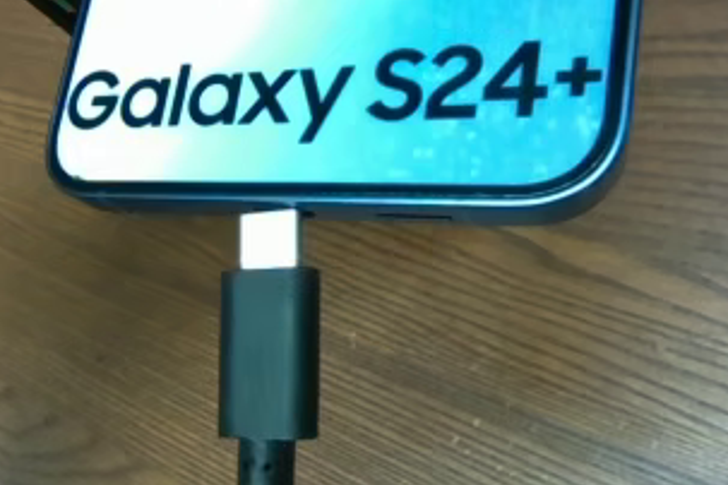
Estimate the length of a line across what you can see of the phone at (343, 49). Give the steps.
Actual span ≈ 7.2 cm
Edge pixels: (73, 49), (635, 49)
Apparent span = 635 - 73 = 562 px
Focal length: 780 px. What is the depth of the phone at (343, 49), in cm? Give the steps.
Depth = focal length × actual span / apparent span = 780 × 7.2 / 562 = 10.0 cm
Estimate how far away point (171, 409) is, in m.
0.379
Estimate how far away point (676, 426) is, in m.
0.280
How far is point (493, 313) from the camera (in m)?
0.321
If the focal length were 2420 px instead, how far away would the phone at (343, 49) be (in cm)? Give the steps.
Depth = focal length × actual span / apparent span = 2420 × 7.2 / 562 = 31.0 cm
